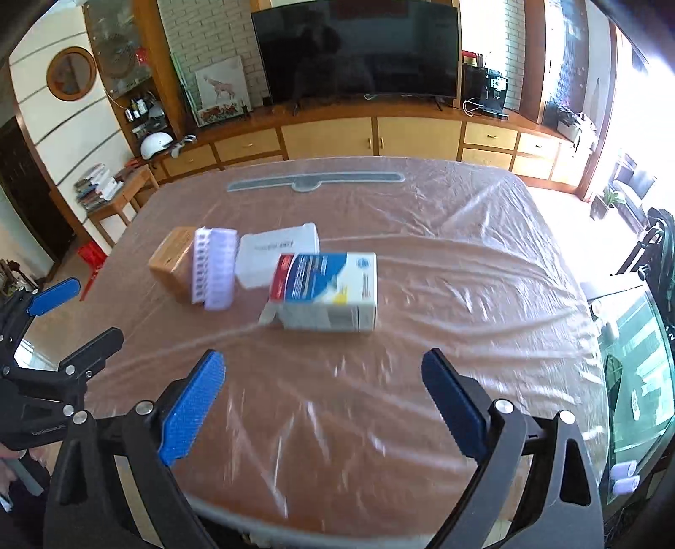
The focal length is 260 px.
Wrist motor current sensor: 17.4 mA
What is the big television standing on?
A long wooden cabinet
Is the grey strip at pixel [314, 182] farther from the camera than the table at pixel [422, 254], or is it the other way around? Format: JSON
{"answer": "grey strip"}
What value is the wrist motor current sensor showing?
17.4 mA
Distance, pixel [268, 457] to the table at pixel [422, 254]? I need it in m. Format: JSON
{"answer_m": 0.232}
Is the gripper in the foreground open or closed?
The gripper is open, with its two jaws spread wide apart.
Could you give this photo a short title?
Robot gripper at a covered table
